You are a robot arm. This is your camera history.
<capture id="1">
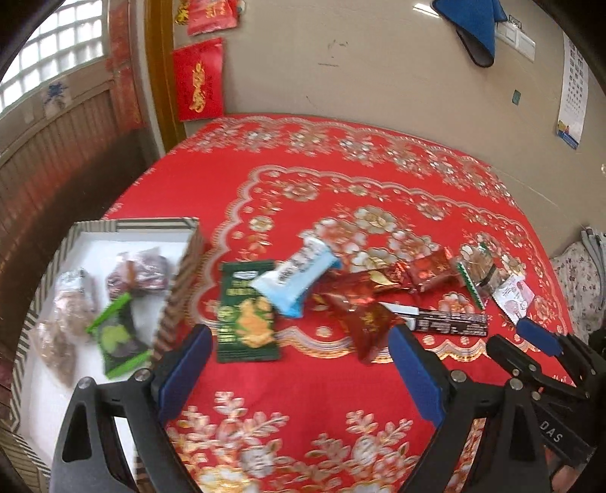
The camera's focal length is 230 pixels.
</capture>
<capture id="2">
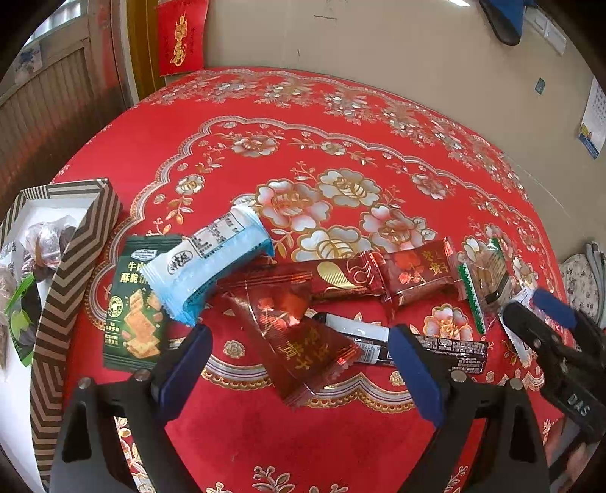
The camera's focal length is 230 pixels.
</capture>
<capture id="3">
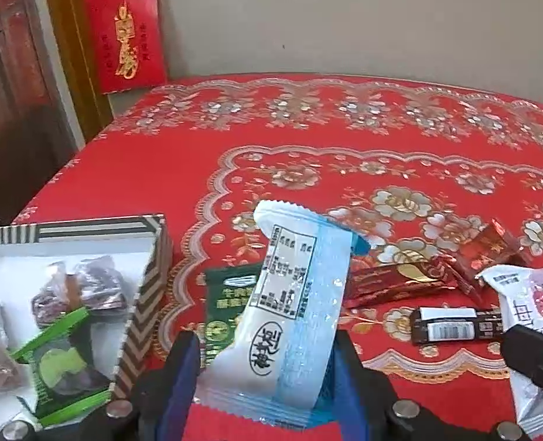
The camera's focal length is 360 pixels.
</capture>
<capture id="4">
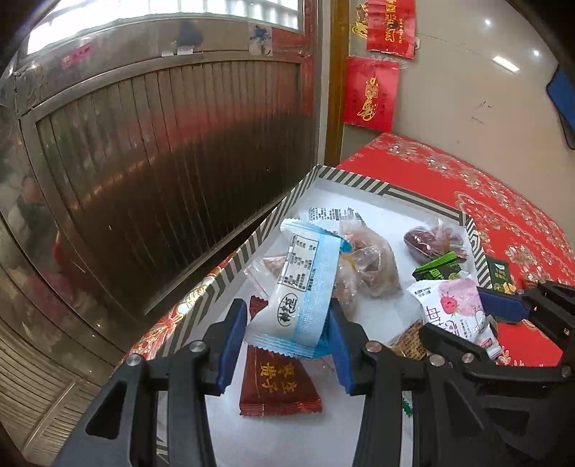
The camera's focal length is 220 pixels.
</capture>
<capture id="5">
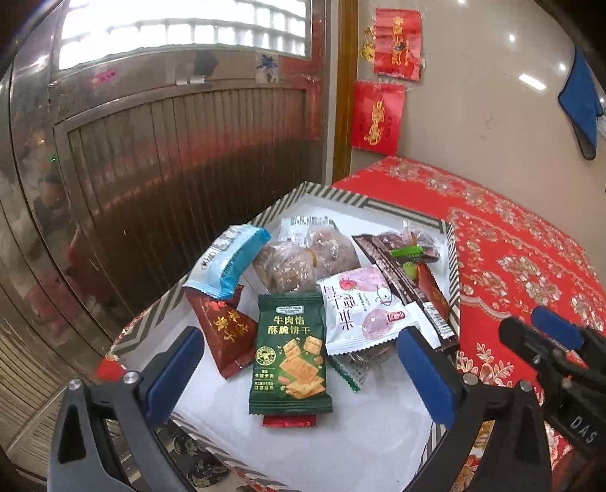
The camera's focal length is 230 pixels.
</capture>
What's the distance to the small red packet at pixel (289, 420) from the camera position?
Around 0.118m.
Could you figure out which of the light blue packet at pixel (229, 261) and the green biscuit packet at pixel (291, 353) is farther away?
It would be the light blue packet.
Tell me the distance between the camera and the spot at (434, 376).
Roughly 0.065m.
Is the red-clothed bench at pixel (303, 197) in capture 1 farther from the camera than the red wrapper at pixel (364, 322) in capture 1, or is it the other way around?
The more distant is the red-clothed bench.
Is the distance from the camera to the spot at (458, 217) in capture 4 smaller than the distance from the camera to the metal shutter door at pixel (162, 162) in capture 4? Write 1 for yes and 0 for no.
1
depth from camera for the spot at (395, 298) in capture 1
It's about 0.214m away.
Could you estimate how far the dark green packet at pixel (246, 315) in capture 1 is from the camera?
I'd say 0.185m.
